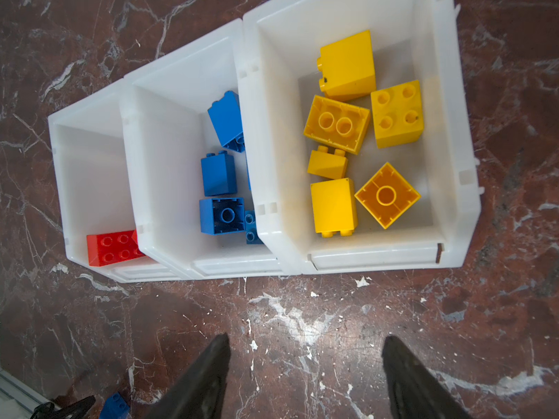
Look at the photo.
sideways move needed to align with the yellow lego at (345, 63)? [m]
0.035 to the right
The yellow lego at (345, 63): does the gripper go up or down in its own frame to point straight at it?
up
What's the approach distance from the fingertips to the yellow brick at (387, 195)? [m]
0.095
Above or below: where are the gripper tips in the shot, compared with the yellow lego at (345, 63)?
Below
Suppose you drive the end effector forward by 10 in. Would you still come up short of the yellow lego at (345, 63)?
Nope
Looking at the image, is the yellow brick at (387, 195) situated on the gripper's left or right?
right
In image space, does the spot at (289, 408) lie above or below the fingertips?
Below
